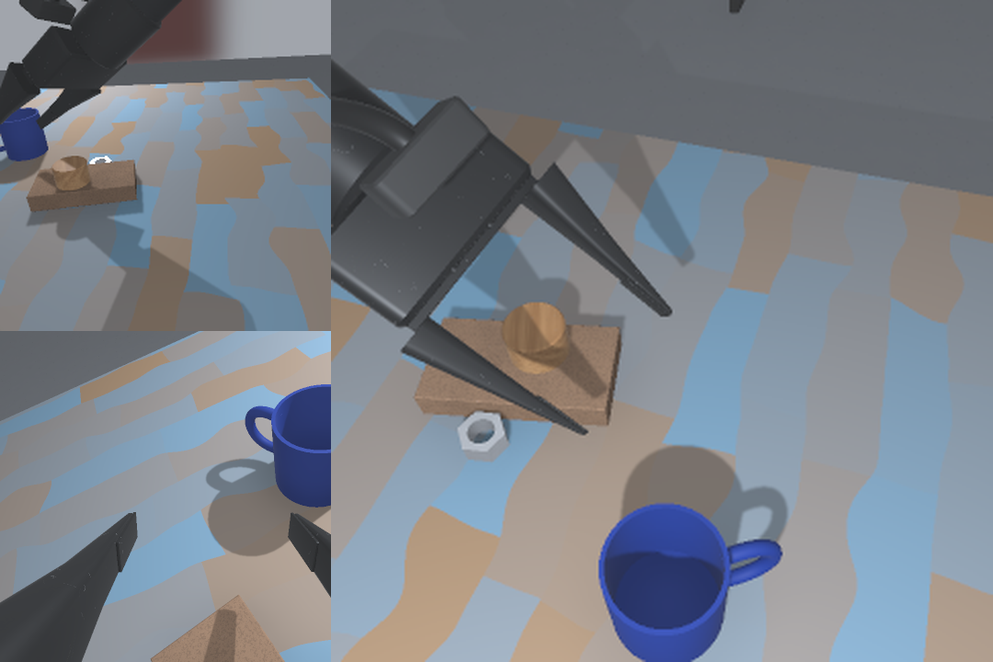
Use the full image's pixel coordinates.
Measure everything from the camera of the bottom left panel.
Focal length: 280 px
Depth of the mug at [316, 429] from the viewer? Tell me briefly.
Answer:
Approximately 251 mm.
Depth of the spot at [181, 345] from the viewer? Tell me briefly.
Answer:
Approximately 473 mm.
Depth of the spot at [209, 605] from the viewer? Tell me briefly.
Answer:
Approximately 230 mm.
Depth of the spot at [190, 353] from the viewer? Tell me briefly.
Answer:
Approximately 452 mm.
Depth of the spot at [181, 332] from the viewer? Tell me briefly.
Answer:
Approximately 2066 mm.
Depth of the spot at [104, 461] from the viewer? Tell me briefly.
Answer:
Approximately 379 mm.
